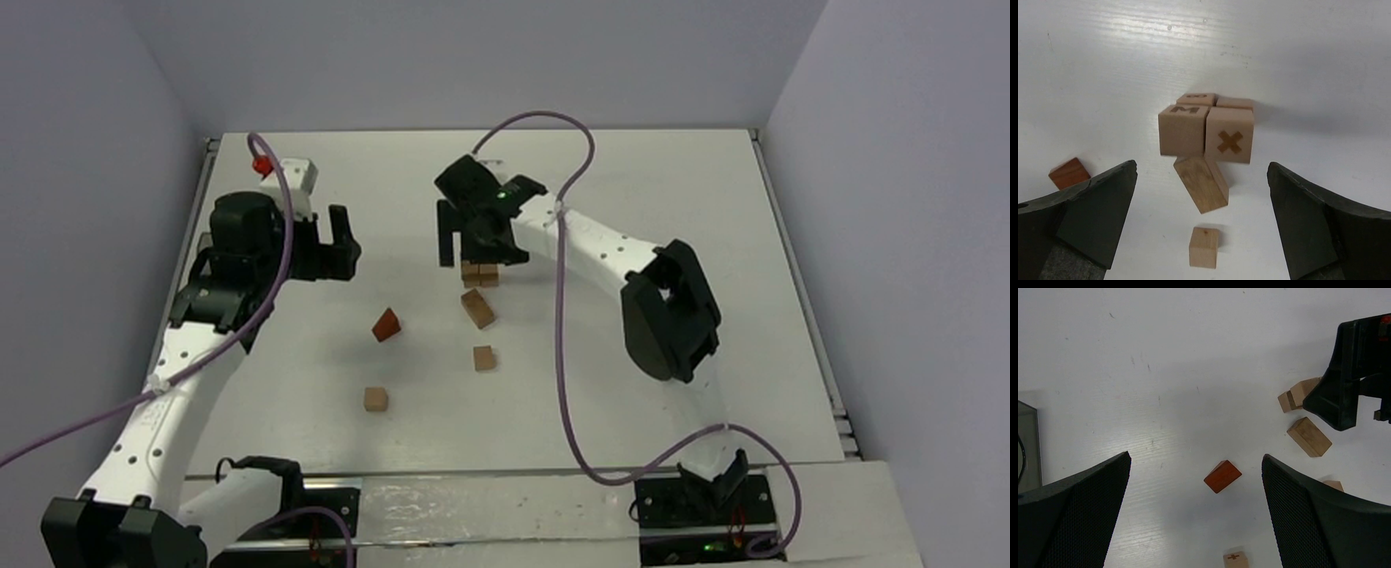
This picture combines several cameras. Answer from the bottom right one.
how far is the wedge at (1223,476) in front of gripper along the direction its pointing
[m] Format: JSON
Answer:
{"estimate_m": 0.078}
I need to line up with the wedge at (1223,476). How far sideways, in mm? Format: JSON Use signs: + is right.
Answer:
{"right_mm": 34}
